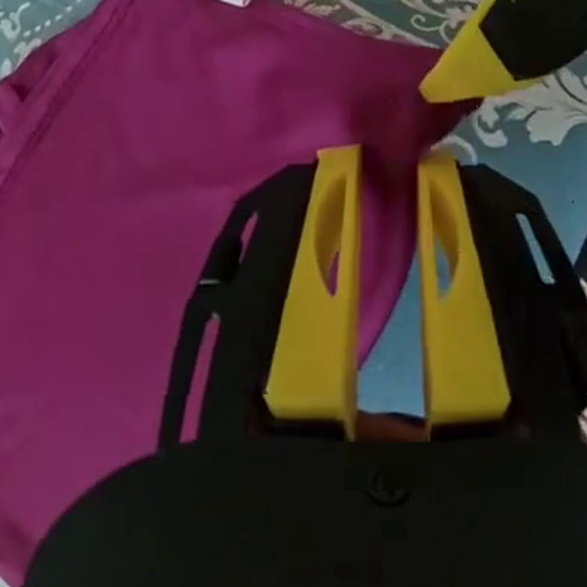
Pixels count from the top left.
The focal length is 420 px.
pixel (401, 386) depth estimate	284 millimeters
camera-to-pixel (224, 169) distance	287 millimeters
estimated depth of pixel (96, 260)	308 millimeters
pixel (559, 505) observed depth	48 millimeters
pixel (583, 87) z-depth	244 millimeters
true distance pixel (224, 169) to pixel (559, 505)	278 millimeters
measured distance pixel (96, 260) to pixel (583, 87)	403 millimeters
